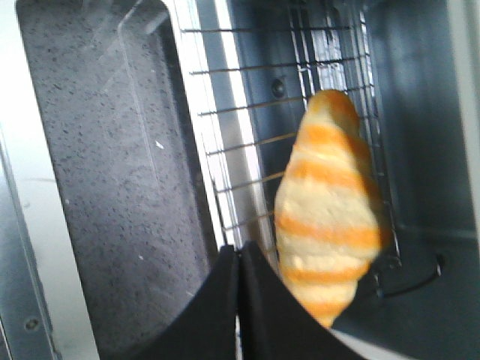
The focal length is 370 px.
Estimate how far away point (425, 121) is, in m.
0.346
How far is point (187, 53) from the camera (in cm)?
25.8
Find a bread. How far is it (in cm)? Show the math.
Location: (332, 228)
Endpoints: (315, 94), (342, 309)
Span in pixels = √((342 - 315)² + (309 - 94)²) = 217 px
Actual span ≈ 15.2 cm
Depth = focal length · actual span / span in pixels = 370 · 15.2 / 217 = 25.9 cm
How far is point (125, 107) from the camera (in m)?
0.265
